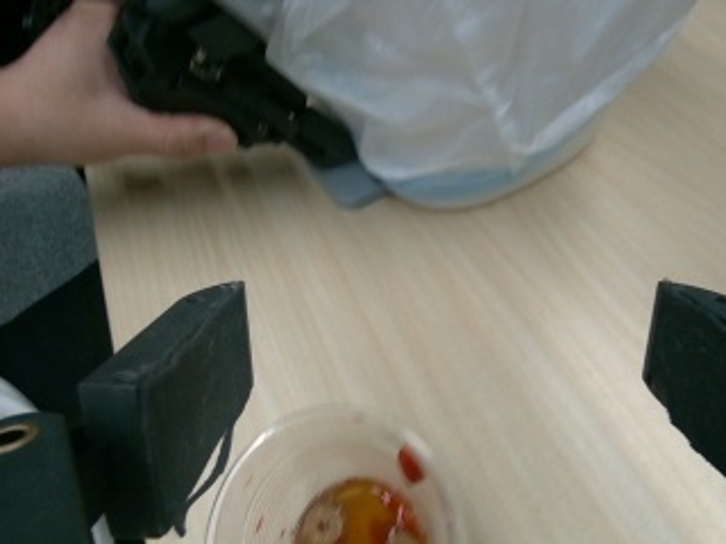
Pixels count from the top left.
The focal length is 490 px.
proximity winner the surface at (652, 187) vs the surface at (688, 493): The surface at (688, 493)
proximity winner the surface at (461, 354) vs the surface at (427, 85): The surface at (427, 85)
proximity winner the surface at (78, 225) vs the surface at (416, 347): The surface at (416, 347)
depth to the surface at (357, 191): 32 cm
